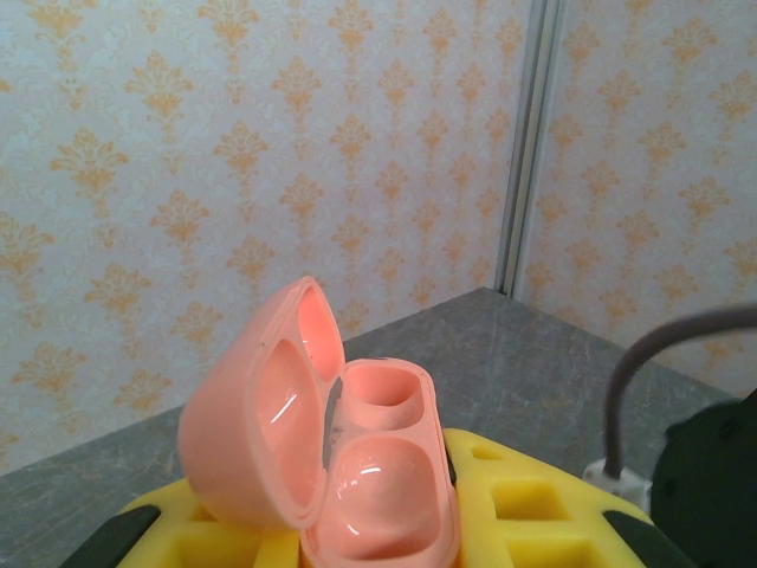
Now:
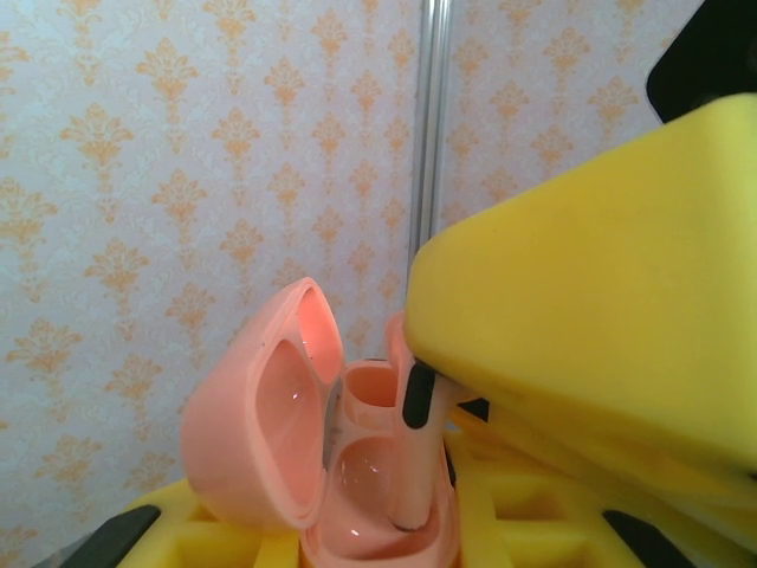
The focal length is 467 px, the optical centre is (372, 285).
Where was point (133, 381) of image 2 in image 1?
[249, 261]
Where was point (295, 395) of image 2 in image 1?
moved
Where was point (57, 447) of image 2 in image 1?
[187, 311]
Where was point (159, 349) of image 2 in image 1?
[272, 234]
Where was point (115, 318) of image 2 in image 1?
[237, 199]
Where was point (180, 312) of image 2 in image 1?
[292, 201]
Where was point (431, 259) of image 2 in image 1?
moved
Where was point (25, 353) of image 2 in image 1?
[164, 220]
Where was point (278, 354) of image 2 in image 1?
on the gripper
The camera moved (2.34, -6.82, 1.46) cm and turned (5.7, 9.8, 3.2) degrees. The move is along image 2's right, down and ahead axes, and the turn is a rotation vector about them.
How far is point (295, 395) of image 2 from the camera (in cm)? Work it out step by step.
Same point in image 1: it moved, so can't triangulate
Depth by eye ≈ 7.5 cm
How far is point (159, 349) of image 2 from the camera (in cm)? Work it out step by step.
Same point in image 1: (272, 234)
Lens distortion: small
With the camera's turn undone = (272, 234) rotated by (-5.7, -9.8, -3.2) degrees = (184, 287)
Disparity in y = 287 − 349 = -62 px
Pixels from centre = 287 − 285 = 2 px
Depth = (focal length × move down − pixels from centre × move ahead) ÷ disparity = (467 × (-6.82) − 2 × 1.46) ÷ (-62) = (-3184.94 − 2.92) ÷ (-62) = -3187.86 ÷ (-62) = 51.4 cm
